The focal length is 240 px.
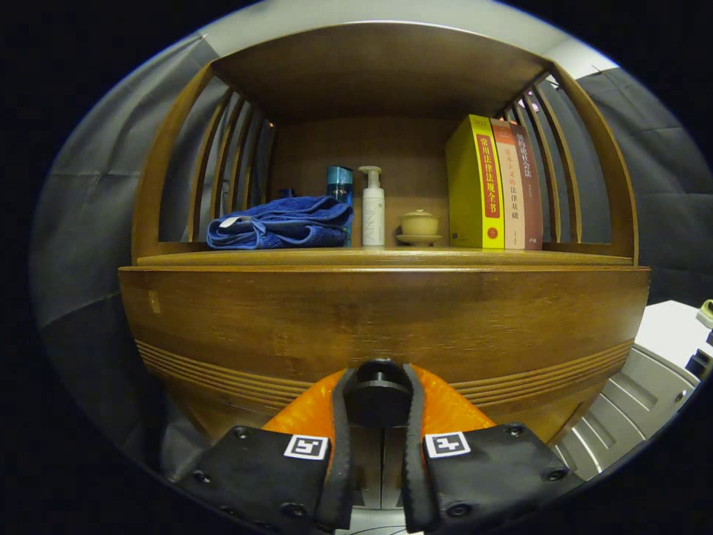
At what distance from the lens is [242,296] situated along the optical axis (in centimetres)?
15.7

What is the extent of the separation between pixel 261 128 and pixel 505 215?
55.2 cm

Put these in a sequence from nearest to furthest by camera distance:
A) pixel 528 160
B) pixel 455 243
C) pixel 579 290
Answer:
pixel 579 290, pixel 528 160, pixel 455 243

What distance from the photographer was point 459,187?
0.421 meters

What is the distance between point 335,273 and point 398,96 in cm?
51.2

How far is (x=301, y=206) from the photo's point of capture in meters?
0.319

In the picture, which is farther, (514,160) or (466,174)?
(466,174)

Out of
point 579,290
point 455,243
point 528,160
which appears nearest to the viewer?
point 579,290

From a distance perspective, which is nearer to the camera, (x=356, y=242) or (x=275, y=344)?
(x=275, y=344)

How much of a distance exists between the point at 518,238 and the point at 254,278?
0.372 metres

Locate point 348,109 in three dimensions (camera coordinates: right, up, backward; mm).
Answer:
(-31, 435, -466)

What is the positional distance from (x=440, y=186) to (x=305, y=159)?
12.87 inches

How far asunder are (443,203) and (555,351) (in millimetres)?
436

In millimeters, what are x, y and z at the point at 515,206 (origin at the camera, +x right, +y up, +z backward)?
(252, 116, -320)

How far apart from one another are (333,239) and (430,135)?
416mm

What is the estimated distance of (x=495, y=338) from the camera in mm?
144

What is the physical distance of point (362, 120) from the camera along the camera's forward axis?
50.7cm

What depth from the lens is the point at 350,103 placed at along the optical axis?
0.440 m

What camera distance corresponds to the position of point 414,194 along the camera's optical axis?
1.659 feet

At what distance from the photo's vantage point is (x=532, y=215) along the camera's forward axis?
0.317 m

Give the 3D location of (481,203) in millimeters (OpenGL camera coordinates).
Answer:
(191, 116, -331)

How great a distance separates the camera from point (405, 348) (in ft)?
0.500

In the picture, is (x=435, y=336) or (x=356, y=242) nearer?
(x=435, y=336)
